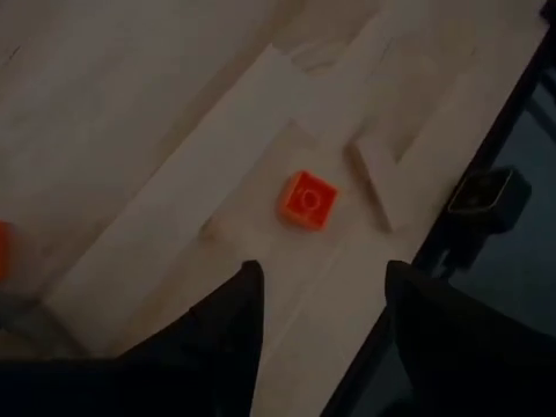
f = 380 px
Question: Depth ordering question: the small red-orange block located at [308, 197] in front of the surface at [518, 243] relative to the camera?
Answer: Yes.

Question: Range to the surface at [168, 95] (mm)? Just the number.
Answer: 259

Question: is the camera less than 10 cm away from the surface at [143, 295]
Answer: No.

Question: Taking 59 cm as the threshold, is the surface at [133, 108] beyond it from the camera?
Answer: No.

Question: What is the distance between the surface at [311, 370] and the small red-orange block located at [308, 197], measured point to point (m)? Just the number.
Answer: 0.13

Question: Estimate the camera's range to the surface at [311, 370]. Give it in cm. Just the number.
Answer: 27

